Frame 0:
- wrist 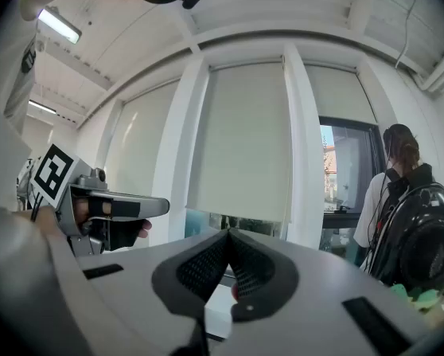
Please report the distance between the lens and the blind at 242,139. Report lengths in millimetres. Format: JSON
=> {"value_mm": 823}
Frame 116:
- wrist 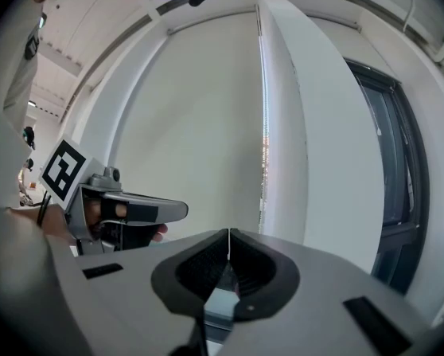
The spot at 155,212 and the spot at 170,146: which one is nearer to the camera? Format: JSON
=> {"value": "spot at 155,212"}
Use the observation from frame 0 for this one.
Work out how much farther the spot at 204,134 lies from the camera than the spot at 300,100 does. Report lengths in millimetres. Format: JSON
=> {"value_mm": 400}
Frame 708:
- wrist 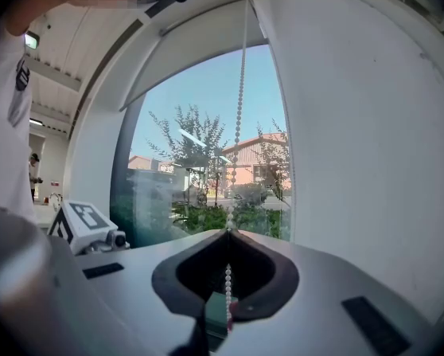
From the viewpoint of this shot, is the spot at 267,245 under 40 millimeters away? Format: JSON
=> {"value": false}
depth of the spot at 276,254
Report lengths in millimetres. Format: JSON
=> {"value_mm": 63}
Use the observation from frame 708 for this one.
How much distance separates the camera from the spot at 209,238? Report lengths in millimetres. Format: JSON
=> {"value_mm": 89}
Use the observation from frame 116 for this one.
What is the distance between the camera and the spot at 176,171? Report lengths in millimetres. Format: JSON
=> {"value_mm": 355}
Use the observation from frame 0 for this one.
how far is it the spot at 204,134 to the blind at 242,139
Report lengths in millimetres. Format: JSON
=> {"value_mm": 328}
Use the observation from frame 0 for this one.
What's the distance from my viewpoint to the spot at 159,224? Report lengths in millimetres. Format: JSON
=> {"value_mm": 788}
